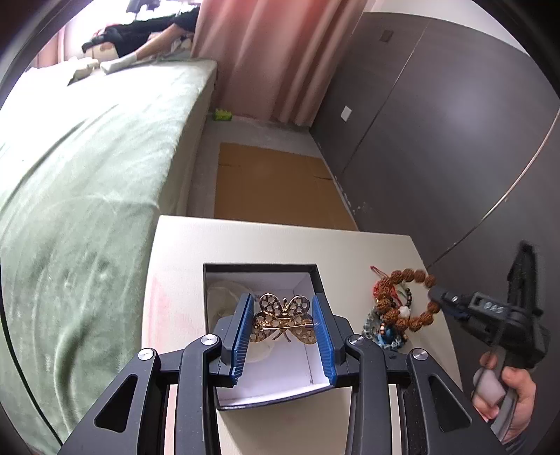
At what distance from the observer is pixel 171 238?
0.224 meters

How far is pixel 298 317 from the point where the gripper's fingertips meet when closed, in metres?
0.022

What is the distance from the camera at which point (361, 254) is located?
30.5cm

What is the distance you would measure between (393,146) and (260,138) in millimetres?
830

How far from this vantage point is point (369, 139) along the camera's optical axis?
0.930 m

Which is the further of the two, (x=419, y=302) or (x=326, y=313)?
(x=419, y=302)

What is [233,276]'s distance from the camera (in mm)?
182

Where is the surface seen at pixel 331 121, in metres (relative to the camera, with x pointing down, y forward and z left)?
(-0.813, 1.247, -0.330)

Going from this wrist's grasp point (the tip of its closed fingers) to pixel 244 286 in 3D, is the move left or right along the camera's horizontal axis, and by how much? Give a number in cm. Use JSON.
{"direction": "left", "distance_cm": 3.5}

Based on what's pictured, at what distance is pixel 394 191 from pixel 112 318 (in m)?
0.955

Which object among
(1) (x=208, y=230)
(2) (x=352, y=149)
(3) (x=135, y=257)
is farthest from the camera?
(2) (x=352, y=149)

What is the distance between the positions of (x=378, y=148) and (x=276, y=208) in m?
0.567

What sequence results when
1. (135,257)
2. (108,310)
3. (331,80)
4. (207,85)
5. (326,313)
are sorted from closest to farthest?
(326,313) < (108,310) < (135,257) < (207,85) < (331,80)

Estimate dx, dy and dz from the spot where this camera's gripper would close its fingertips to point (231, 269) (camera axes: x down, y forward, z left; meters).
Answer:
(-0.013, 0.044, 0.041)

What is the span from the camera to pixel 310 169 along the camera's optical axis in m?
1.219

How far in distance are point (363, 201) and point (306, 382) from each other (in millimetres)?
964

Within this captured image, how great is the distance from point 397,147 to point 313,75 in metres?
0.861

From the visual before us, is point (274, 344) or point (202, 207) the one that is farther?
point (202, 207)

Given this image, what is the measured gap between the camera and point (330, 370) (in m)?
0.066

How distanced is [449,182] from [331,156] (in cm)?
84.2

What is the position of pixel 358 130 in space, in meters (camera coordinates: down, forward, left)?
(-0.614, 1.005, -0.415)

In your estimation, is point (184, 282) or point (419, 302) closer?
point (184, 282)

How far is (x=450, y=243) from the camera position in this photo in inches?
21.65

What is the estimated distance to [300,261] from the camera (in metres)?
0.265

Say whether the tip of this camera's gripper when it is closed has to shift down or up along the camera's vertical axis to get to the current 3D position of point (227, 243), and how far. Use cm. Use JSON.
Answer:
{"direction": "up", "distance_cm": 3.5}

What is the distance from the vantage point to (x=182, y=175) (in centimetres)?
45.7

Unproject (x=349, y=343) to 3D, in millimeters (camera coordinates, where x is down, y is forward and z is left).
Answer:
(37, 71, -25)
